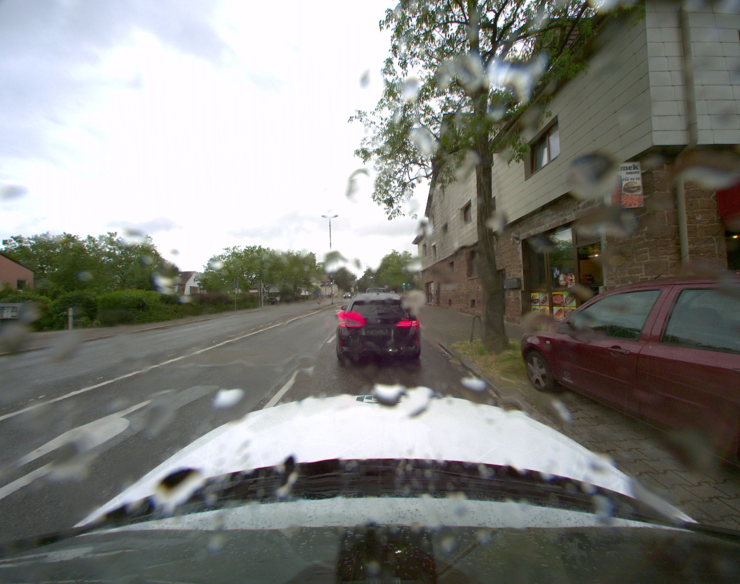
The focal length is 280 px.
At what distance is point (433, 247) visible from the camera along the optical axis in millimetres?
21613

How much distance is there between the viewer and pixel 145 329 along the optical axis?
47.6 ft

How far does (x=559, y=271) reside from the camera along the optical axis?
9.95 meters

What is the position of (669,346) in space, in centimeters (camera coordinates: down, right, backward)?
(43, 231, -217)

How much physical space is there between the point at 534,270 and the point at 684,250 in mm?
4461

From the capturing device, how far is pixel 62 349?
9538 millimetres

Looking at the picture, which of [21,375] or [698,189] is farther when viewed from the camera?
[21,375]

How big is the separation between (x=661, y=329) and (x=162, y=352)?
974cm

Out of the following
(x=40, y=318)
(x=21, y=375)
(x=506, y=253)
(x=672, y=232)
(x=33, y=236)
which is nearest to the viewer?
(x=672, y=232)

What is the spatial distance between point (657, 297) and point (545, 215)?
7.13m

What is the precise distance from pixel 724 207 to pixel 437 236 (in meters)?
15.3

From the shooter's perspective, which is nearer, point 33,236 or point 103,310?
point 103,310

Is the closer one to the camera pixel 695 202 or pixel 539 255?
pixel 695 202

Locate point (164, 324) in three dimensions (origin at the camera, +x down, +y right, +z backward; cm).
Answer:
(203, -1252, -1650)

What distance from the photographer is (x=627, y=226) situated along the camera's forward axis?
5814 millimetres

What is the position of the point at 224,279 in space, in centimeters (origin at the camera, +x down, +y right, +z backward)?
(-188, -2768, -5084)

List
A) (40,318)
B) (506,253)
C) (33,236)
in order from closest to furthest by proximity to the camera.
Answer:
(506,253), (40,318), (33,236)

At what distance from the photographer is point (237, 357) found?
6.66 m

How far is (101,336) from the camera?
12111mm

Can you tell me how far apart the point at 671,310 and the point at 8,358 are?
48.5ft

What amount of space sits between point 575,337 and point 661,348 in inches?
37.1

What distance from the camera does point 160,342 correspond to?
30.9ft

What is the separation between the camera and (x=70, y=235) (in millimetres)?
53249
